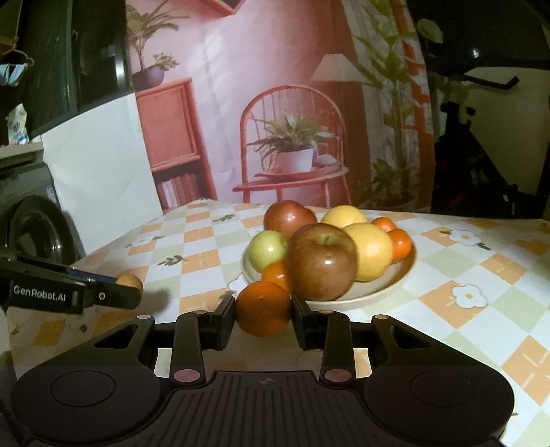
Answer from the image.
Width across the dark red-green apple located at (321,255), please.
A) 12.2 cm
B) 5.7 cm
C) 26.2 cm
B
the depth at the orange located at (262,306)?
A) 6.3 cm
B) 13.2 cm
B
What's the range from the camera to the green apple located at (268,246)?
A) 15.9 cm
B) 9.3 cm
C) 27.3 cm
C
